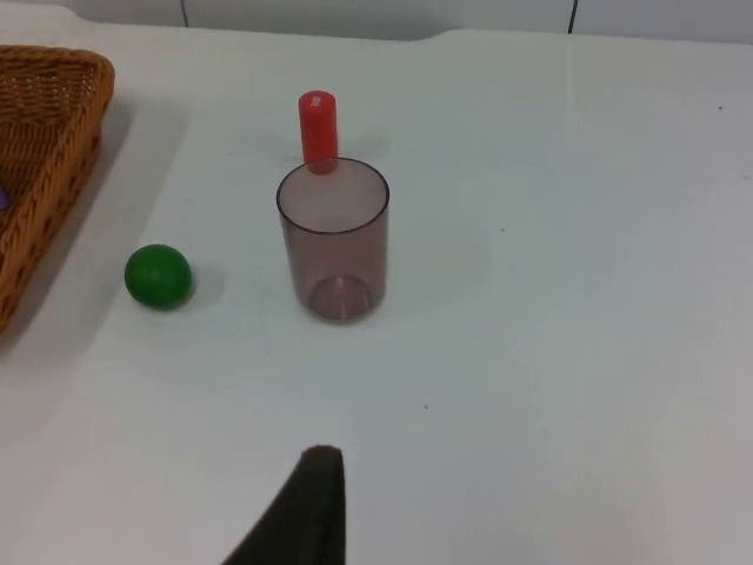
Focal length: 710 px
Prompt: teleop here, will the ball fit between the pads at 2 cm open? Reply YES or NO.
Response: NO

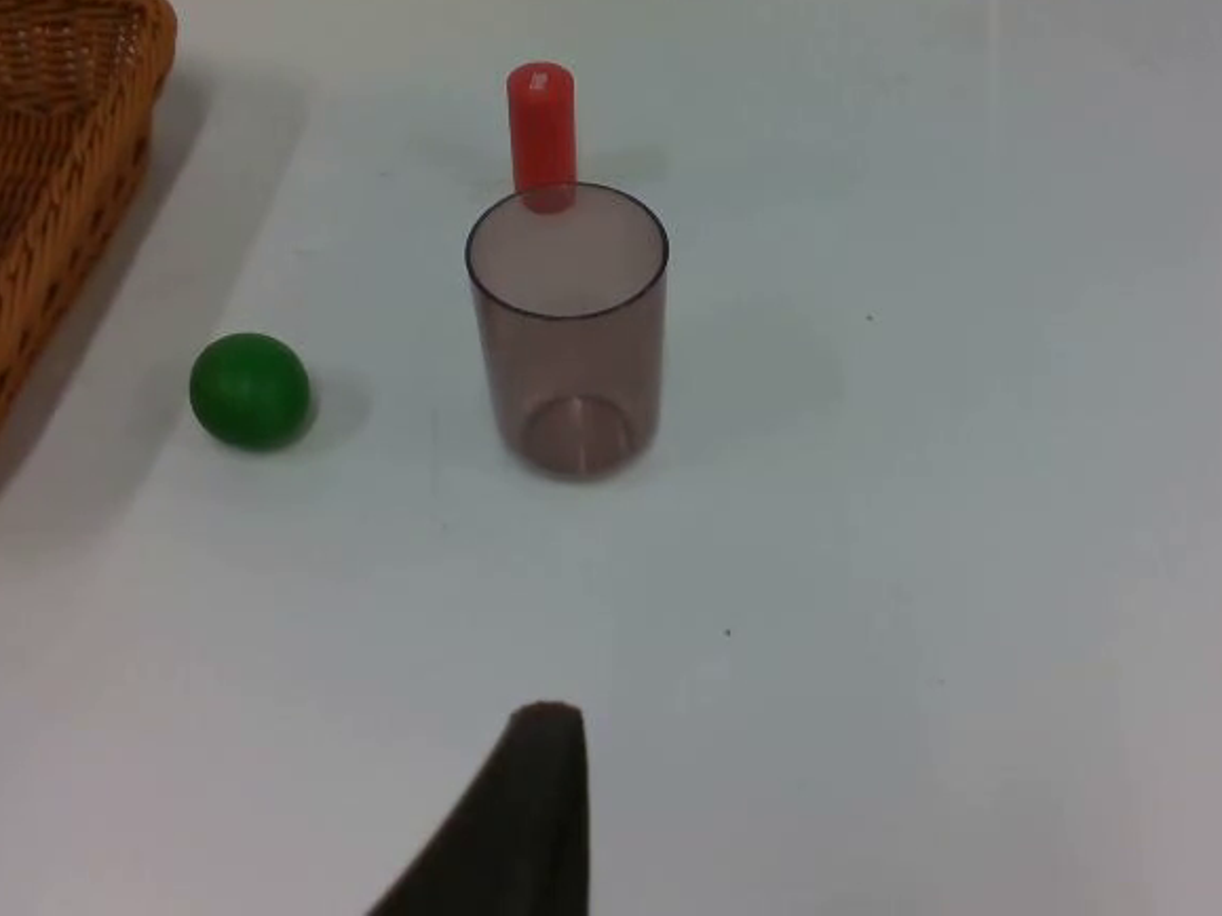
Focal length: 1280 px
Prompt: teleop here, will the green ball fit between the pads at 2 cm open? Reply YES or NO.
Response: NO

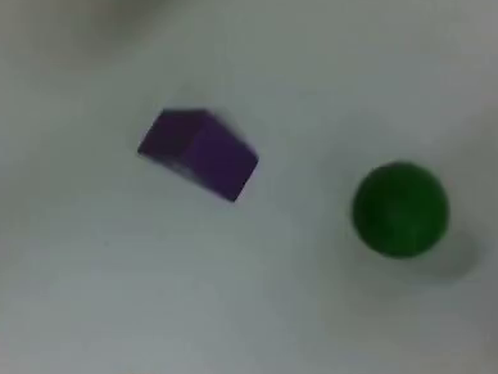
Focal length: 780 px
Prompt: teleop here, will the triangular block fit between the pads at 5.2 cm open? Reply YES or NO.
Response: YES

